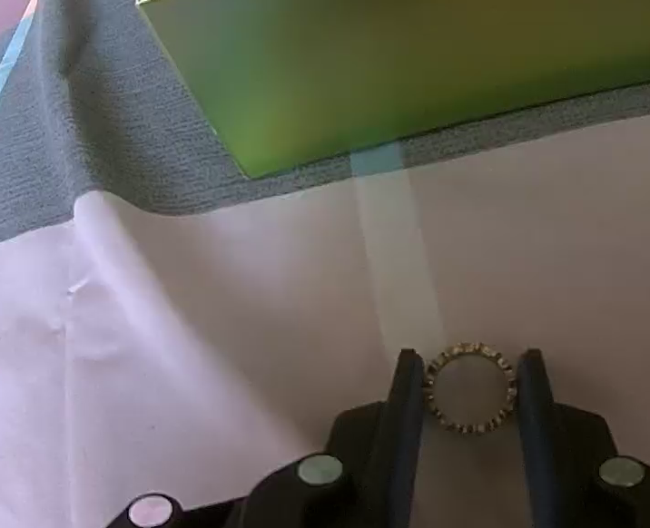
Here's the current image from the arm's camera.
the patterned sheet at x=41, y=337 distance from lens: 0.169 metres
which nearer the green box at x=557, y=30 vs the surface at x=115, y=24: the green box at x=557, y=30
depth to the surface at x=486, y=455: 0.117 metres
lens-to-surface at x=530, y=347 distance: 0.125 metres
